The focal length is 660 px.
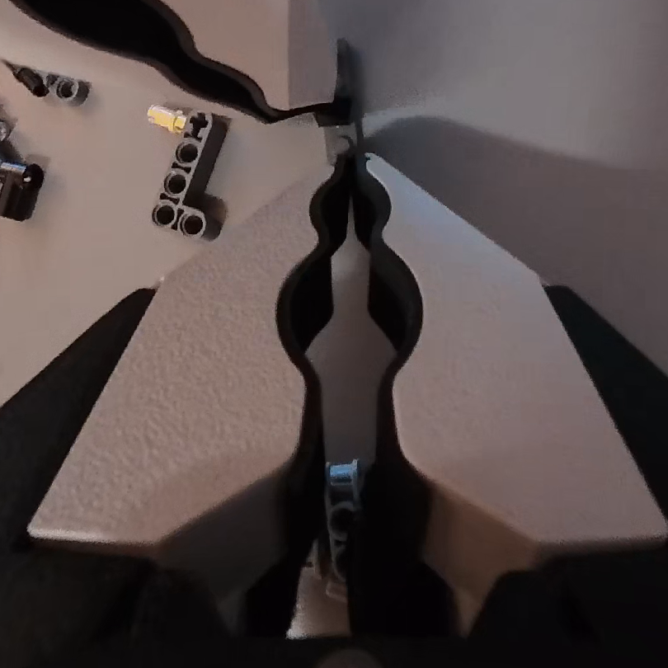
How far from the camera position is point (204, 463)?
0.07m

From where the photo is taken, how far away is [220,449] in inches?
2.97

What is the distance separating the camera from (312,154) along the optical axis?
0.515ft

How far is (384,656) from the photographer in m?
0.06
